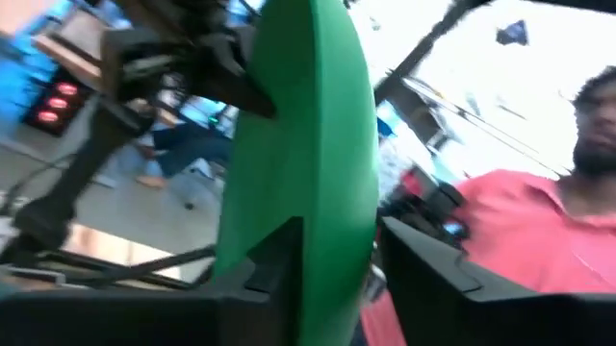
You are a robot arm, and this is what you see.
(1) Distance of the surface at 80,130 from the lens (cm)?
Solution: 208.4cm
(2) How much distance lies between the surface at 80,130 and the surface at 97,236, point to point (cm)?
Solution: 172.0cm
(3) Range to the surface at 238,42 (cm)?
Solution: 27.0cm
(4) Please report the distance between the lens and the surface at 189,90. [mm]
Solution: 265mm
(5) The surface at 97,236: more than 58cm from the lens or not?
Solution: Yes
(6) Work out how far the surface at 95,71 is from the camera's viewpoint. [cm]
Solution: 164.3cm
